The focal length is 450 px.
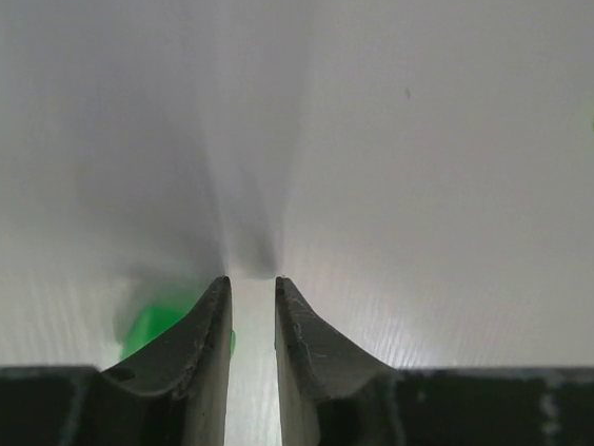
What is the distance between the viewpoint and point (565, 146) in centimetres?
17.1

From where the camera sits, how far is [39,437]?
0.096 ft

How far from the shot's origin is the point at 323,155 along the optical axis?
0.457 ft

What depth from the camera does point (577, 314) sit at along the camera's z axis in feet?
0.736

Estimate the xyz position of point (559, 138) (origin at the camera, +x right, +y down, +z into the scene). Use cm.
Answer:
(9.2, -3.0, 16.8)

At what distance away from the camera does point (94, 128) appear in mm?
113

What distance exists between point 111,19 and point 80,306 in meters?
0.083

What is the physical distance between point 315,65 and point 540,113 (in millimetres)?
84

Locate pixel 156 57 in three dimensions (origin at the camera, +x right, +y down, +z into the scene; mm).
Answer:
(-35, -41, 110)

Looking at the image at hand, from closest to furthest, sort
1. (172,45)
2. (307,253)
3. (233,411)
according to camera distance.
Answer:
(172,45) < (307,253) < (233,411)

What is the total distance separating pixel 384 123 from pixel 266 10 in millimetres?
49

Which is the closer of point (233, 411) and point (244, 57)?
point (244, 57)

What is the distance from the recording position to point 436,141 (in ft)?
0.495

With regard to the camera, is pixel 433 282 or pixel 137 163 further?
pixel 433 282

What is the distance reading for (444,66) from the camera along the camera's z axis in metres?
0.139

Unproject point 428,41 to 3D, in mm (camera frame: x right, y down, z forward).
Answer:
(37, -52, 134)

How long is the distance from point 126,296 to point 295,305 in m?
0.058

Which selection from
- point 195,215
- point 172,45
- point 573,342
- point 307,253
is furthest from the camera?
point 573,342

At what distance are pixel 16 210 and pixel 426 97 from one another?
12.2 centimetres

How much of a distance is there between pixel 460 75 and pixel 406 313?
91 mm

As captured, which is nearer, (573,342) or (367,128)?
(367,128)

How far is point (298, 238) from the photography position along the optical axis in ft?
0.492

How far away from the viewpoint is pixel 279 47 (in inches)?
4.72
